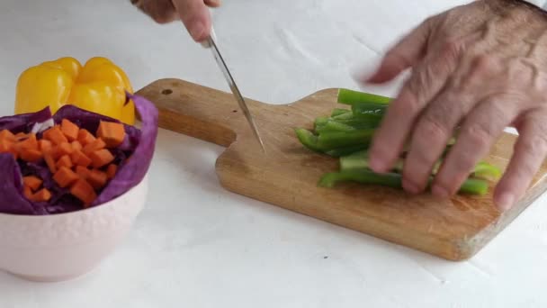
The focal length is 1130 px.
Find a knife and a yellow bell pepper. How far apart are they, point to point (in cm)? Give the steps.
Knife: pixel (232, 85), depth ≈ 88.2 cm
Yellow bell pepper: pixel (76, 88), depth ≈ 85.7 cm
Offset across the image ≈ 11.7 cm
Depth offset = 88.2 − 85.7 = 2.5 cm
Distance = √(offset across the image² + depth offset²) = √(11.7² + 2.5²) = 12.0 cm
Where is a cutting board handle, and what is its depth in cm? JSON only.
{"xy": [196, 110], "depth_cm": 92.3}
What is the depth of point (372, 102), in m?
0.887
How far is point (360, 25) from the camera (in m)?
1.135
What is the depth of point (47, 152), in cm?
70.4
